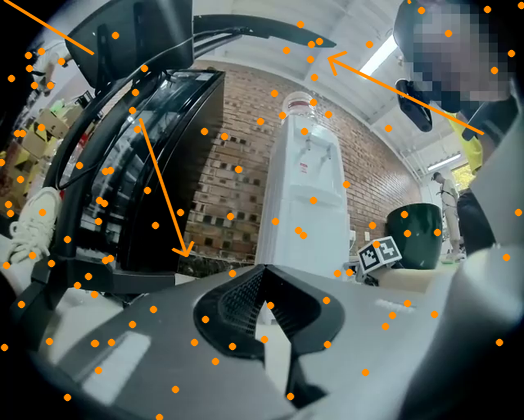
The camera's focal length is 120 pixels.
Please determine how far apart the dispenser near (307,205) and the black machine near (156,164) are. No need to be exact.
The real-world distance between the dispenser near (307,205) and the black machine near (156,164) is approximately 47 cm.

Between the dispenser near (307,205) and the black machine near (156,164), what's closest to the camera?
Of the two, the dispenser near (307,205) and the black machine near (156,164), the one nearest the camera is the black machine.

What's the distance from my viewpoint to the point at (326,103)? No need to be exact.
Measured from the camera, the point at (326,103) is 136 cm away.

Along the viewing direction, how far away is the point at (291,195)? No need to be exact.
From where the picture was taken, the point at (291,195) is about 39 cm away.

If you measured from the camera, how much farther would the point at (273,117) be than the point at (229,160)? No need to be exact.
The extra depth of the point at (273,117) over the point at (229,160) is 20 cm.

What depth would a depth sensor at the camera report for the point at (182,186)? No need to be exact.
Looking through the camera, the point at (182,186) is about 46 cm away.

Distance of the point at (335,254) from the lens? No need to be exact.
Along the camera's viewing axis, the point at (335,254) is 38 cm out.

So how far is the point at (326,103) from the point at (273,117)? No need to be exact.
From the point at (326,103) to the point at (273,117) it is 116 cm.

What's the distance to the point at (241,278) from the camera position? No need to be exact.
The distance from the camera to the point at (241,278) is 8 cm.

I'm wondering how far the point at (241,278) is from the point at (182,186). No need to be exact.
The point at (182,186) and the point at (241,278) sit about 52 cm from each other.

